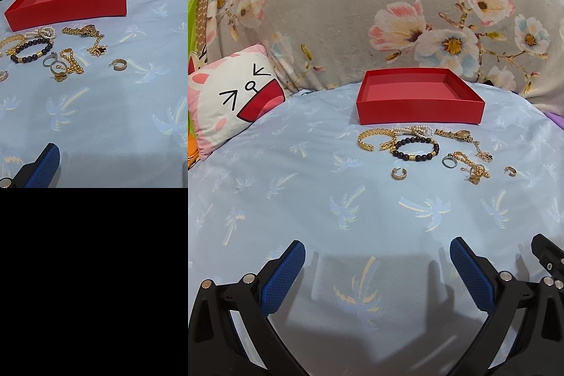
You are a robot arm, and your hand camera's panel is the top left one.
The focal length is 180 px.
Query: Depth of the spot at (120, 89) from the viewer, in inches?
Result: About 7.1 inches
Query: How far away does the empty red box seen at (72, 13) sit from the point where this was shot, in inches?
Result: About 12.0 inches
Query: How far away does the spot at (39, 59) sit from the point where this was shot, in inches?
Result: About 9.6 inches
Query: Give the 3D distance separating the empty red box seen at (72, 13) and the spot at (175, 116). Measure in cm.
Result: About 25.6 centimetres
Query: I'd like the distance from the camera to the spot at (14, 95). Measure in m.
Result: About 0.200 metres
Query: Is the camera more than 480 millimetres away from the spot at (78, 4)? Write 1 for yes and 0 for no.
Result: 0
